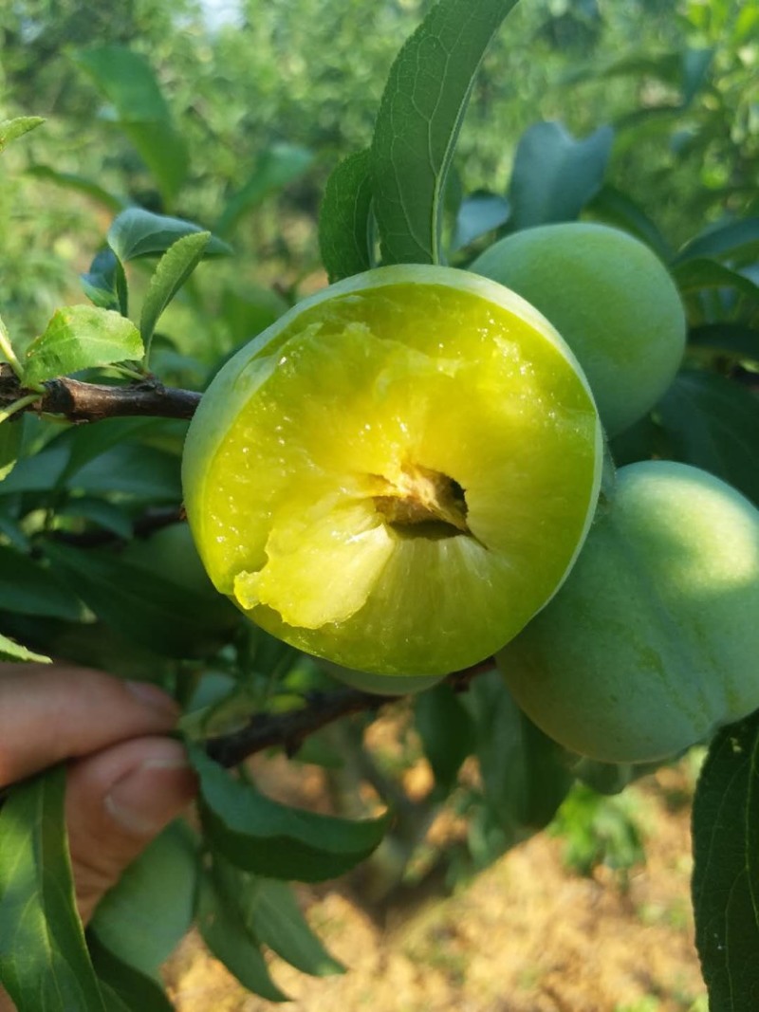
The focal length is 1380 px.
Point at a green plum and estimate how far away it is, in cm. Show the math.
Position in the image: (396, 471)
Edges: (220, 590), (569, 350)
Size in pixels = √((569 - 220)² + (590 - 350)²) = 424 px
Physical size ≈ 5.1 cm
Distance = focal length × physical size / size in pixels = 1380 × 5.1 / 424 = 16.6 cm
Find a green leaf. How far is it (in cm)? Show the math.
Position in the image: (278, 831)
Edges: (199, 802), (363, 859)
Size in pixels = √((363 - 199)² + (859 - 802)²) = 174 px
Physical size ≈ 2.8 cm
Distance = focal length × physical size / size in pixels = 1380 × 2.8 / 174 = 22.2 cm
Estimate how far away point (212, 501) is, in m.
0.164
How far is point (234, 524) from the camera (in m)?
0.166
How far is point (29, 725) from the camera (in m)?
0.229
